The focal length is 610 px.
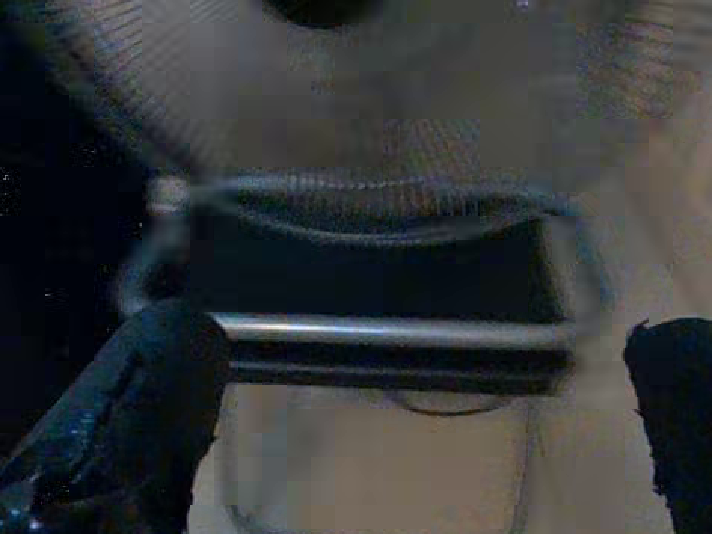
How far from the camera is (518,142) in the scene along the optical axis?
379 millimetres

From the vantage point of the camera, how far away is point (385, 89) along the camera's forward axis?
0.362 m

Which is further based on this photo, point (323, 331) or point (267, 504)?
point (267, 504)

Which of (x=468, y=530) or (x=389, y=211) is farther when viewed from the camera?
(x=468, y=530)

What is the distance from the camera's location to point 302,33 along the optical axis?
1.118 feet

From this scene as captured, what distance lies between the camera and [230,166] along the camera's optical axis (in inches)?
16.38

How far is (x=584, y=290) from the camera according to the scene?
0.464 m

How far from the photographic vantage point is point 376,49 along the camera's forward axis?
13.54 inches

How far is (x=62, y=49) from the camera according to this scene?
0.369 meters

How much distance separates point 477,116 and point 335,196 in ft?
0.383

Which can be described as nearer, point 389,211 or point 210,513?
point 389,211

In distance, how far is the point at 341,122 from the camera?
0.381 m

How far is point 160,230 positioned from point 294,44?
267mm

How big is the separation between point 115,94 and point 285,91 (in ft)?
0.349

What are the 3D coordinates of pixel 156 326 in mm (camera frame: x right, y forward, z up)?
(-27, 85, -8)

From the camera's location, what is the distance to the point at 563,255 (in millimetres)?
493

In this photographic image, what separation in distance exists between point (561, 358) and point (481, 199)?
138 mm

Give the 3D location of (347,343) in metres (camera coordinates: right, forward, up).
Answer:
(-0.006, 0.451, -0.056)

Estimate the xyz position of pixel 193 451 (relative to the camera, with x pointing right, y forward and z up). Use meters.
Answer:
(-0.021, 0.078, -0.024)

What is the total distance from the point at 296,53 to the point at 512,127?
13.5 centimetres

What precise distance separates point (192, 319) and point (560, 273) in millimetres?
429
